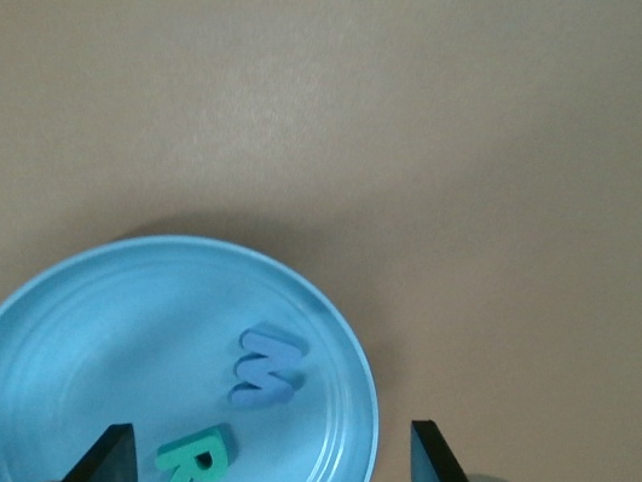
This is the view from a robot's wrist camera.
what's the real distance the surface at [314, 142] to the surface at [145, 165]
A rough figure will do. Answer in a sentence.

It's about 3 in.

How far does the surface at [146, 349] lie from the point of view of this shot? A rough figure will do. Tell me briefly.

About 9 in.

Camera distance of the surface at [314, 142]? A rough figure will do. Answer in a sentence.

That's 9 in.

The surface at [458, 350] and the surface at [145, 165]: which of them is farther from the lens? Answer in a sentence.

The farther one is the surface at [458, 350].

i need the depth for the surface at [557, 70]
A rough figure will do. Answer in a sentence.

The depth is 10 in.

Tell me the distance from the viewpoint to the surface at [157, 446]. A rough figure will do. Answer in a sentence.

The depth is 9 in.

